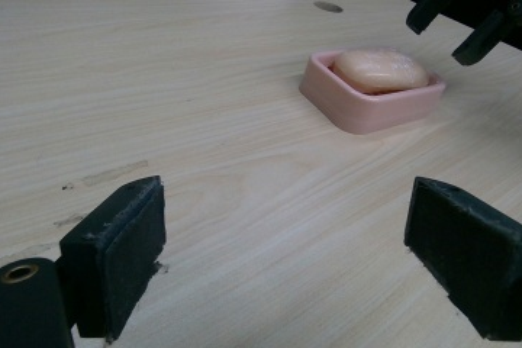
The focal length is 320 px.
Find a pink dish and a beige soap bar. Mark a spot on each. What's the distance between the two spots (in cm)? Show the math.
Pink dish: pixel (361, 112), depth ≈ 25.9 cm
Beige soap bar: pixel (379, 70), depth ≈ 27.1 cm
Difference in the image plane ≈ 4.3 cm
Depth difference = 27.1 − 25.9 = 1.2 cm
Distance = √(difference in the image plane² + depth difference²) = √(4.3² + 1.2²) = 4.5 cm
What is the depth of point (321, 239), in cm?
18.9
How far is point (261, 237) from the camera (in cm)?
18.4
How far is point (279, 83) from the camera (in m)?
0.31
